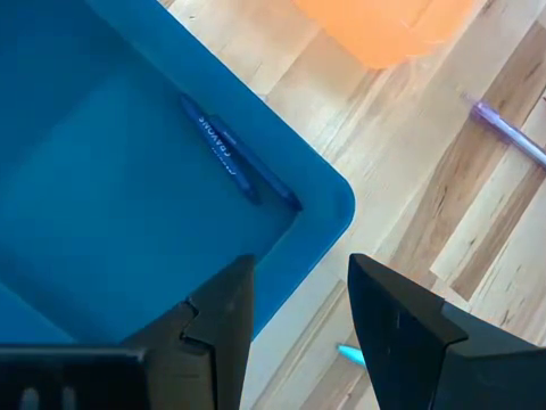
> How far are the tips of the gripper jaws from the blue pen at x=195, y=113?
0.173 m
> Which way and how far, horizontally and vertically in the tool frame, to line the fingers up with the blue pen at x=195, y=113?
left: 0.064 m, then up: 0.031 m
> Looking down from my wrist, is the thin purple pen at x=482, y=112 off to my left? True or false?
false
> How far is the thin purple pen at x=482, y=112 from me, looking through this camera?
0.296 m
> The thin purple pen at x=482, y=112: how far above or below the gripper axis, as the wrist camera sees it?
up: 0.028 m
